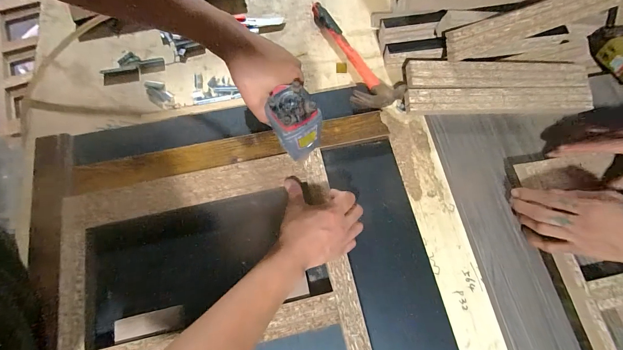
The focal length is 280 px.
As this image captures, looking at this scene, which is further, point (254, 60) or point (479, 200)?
point (479, 200)

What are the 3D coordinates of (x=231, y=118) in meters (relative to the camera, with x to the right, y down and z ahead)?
(-0.133, -0.094, 0.473)

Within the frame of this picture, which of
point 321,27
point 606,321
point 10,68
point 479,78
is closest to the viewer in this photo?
point 606,321

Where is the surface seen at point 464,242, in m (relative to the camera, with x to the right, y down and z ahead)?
(0.236, 0.103, 0.435)

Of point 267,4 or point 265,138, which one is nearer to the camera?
point 265,138

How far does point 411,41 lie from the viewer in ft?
1.674

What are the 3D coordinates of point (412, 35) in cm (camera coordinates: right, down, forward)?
(18.0, -24.8, 50.5)

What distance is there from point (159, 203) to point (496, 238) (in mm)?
502

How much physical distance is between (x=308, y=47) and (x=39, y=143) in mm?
466

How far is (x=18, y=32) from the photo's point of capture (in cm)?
103.9

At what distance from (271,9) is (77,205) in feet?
1.559

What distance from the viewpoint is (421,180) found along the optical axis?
465 millimetres

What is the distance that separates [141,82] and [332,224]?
42.1 centimetres

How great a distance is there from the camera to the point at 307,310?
0.367 meters

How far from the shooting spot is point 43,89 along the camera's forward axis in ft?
1.605

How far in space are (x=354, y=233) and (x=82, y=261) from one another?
368 millimetres

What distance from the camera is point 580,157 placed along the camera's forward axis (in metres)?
0.439

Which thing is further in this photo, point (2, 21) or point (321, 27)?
point (2, 21)

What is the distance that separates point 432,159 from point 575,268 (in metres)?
0.240

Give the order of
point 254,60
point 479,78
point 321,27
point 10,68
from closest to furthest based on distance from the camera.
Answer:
1. point 254,60
2. point 479,78
3. point 321,27
4. point 10,68

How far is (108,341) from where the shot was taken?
353 mm

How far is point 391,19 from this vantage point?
0.515 meters

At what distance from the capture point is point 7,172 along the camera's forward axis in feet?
4.361
